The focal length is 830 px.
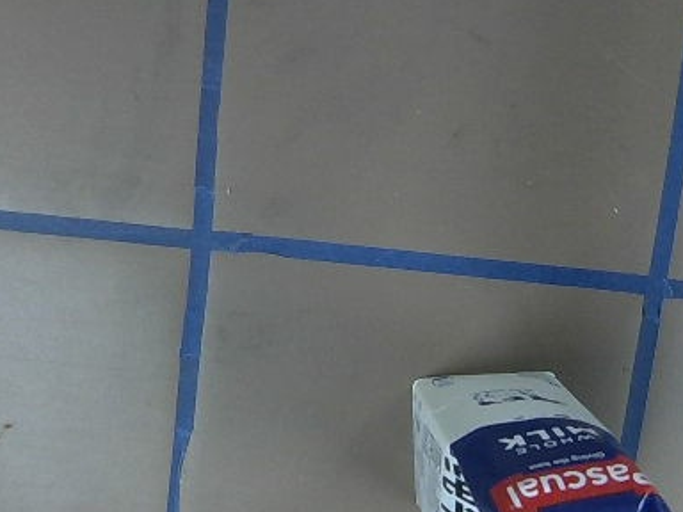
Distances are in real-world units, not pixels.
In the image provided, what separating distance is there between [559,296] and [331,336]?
12.0cm

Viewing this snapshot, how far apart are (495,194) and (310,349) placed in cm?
12.4

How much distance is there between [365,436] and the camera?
0.437 m

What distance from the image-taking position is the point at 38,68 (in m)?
0.412

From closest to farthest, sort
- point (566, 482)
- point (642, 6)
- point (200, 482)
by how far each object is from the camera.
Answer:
1. point (566, 482)
2. point (642, 6)
3. point (200, 482)

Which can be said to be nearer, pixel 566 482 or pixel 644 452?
pixel 566 482

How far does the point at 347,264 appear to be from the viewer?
1.399 ft

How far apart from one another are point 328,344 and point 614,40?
0.209 meters

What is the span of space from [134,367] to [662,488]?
0.290 meters

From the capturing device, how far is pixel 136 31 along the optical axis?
16.16 inches

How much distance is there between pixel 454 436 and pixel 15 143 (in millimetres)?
260

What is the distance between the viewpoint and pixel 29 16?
1.342ft

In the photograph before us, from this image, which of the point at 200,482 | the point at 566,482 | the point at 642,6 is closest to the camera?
the point at 566,482

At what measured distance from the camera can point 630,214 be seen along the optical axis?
42.5 cm

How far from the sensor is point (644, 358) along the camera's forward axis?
434 mm

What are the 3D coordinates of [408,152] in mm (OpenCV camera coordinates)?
(34, -52, 420)

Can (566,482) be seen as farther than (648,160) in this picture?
No

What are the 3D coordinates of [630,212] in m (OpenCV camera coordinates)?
(0.148, -0.022, 0.425)

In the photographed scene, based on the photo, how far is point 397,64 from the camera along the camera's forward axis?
414 millimetres

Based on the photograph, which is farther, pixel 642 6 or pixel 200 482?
pixel 200 482

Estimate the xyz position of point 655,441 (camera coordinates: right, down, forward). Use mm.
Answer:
(168, 100, 440)

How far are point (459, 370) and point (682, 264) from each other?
0.127 metres

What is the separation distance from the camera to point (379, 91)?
16.37 inches
